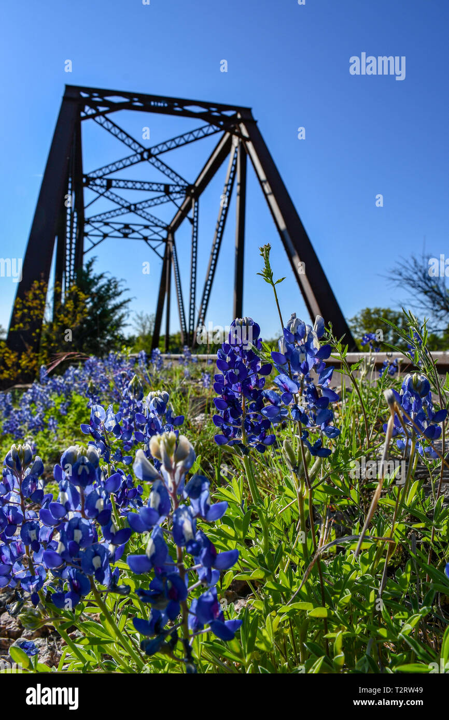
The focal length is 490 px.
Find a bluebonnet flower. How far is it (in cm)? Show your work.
Pixel: (183, 545)
Opposite edges: (170, 433), (192, 668)
Size in pixels = sqrt((192 - 170)**2 + (668 - 433)**2) = 236 px
True size ~ 13.8 cm
Distance = focal length * true size / size in pixels = 490 * 13.8 / 236 = 28.7 cm
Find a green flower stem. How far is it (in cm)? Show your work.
Pixel: (256, 502)
Opposite edges: (246, 455), (267, 551)
Size in pixels = sqrt((267 - 246)**2 + (551 - 455)**2) = 98 px
True size ~ 8.2 cm
Distance = focal length * true size / size in pixels = 490 * 8.2 / 98 = 41.0 cm
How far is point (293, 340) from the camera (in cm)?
37.4
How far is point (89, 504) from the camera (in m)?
0.31
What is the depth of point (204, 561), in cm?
28.2
